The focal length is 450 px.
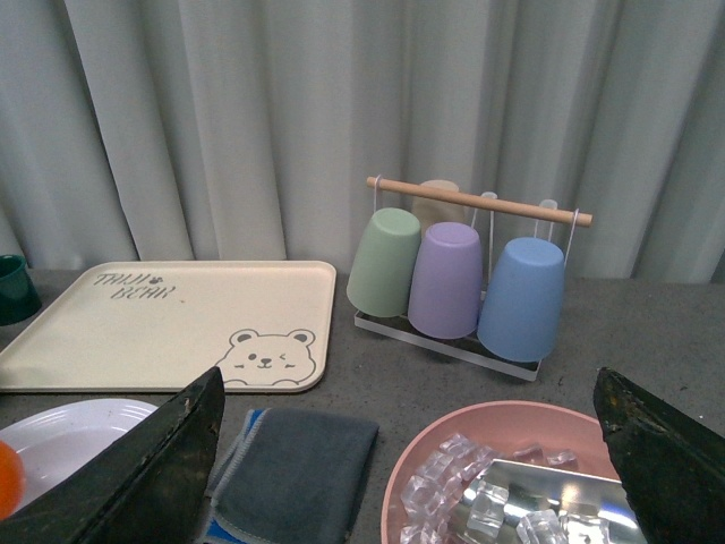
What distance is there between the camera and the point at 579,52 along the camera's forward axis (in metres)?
0.53

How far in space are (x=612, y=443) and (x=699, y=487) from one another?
0.02m

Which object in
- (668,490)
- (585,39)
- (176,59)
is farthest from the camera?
(176,59)

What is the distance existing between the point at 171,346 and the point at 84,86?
353 mm

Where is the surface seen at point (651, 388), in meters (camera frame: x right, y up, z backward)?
(0.313, -0.120, -0.484)

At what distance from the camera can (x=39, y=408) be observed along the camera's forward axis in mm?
471

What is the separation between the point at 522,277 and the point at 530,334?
6.0 cm

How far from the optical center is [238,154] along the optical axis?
595 millimetres

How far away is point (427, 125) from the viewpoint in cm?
60.7

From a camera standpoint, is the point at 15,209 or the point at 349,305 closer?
the point at 349,305

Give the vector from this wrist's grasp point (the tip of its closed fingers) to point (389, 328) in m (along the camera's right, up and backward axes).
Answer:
(0.024, -0.039, -0.452)

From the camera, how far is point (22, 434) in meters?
0.40

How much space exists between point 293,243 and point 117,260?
11.11 inches

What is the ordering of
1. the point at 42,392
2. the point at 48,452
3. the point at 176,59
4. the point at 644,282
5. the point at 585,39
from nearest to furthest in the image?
the point at 48,452 → the point at 42,392 → the point at 585,39 → the point at 176,59 → the point at 644,282

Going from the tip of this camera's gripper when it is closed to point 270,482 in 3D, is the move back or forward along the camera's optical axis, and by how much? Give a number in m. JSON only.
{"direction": "forward", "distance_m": 0.272}

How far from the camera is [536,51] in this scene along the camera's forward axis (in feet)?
1.85

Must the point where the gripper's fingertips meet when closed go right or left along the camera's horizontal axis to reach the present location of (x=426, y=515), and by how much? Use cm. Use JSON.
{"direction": "right", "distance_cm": 3.4}

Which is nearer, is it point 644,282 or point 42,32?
point 42,32

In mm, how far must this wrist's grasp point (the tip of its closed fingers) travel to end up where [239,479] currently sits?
330

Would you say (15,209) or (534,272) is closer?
(534,272)

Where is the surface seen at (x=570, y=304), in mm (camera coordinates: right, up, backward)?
(288, -37, -624)

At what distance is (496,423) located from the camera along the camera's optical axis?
33.9cm

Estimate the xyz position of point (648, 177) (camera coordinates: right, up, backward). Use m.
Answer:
(0.387, 0.136, -0.606)

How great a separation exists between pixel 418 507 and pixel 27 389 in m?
0.44

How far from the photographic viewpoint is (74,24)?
507 millimetres

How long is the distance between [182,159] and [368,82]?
0.28 m

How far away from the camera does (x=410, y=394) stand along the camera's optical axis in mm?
478
